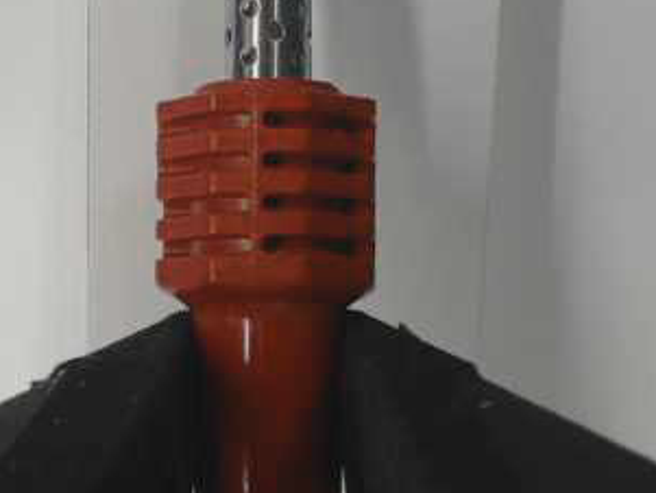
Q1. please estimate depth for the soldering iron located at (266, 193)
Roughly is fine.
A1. approximately 14 cm

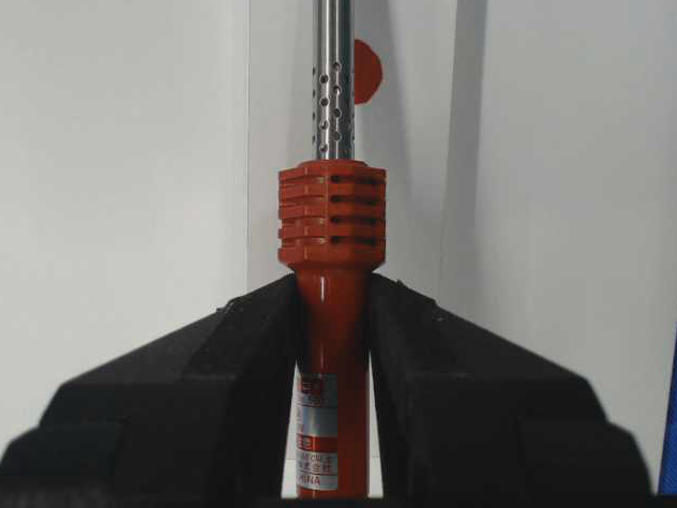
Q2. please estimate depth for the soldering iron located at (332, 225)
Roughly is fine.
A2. approximately 14 cm

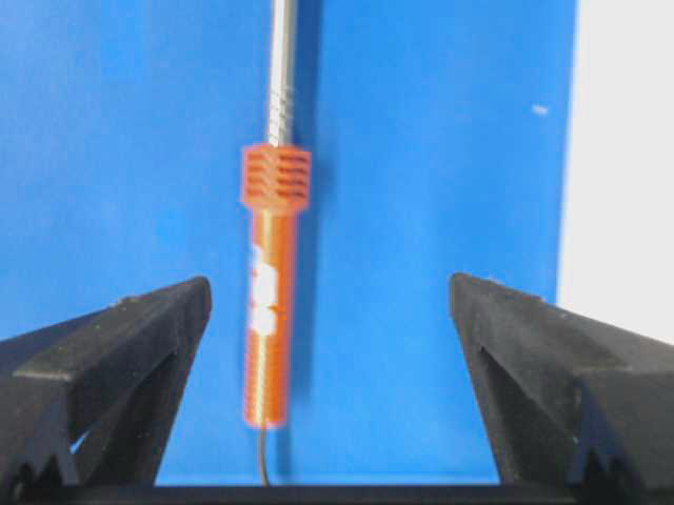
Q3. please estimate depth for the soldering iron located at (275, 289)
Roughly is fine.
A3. approximately 24 cm

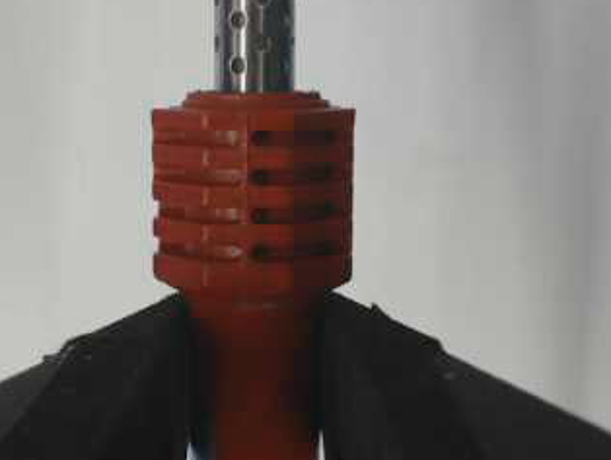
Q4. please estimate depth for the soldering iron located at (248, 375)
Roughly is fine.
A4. approximately 15 cm

